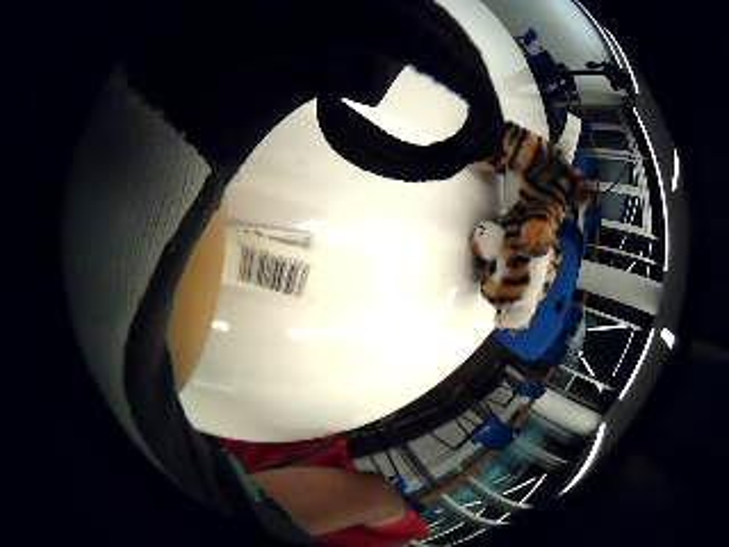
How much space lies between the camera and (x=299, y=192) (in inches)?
3.02

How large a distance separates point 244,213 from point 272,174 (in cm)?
2.2

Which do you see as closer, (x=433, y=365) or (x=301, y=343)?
(x=301, y=343)

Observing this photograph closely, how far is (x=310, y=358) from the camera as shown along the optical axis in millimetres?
104

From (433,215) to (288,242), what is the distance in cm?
9.6

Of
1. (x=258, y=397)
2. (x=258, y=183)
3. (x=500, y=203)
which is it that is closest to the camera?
(x=258, y=183)

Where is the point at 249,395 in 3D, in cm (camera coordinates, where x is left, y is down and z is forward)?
(9.1, 10.0, 8.9)

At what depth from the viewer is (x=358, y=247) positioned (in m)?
0.099

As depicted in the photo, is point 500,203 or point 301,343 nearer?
point 301,343

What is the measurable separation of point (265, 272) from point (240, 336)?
45mm

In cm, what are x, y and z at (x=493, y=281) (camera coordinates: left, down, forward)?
(-9.8, 1.5, 11.8)

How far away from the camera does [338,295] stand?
0.332ft

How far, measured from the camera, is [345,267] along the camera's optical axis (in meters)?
0.099

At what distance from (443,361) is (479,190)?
18.7 centimetres

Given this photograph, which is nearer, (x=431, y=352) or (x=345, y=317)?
(x=345, y=317)

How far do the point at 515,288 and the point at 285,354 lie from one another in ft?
0.541

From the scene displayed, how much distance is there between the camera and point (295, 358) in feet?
0.325

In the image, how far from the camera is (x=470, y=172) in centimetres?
12.1

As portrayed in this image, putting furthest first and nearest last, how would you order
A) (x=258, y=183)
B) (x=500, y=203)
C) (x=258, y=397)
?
1. (x=500, y=203)
2. (x=258, y=397)
3. (x=258, y=183)

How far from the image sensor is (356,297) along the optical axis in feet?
0.350

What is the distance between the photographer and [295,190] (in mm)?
75

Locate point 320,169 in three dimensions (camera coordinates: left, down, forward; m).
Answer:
(0.025, -0.047, 0.078)

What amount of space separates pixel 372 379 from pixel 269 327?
0.333ft
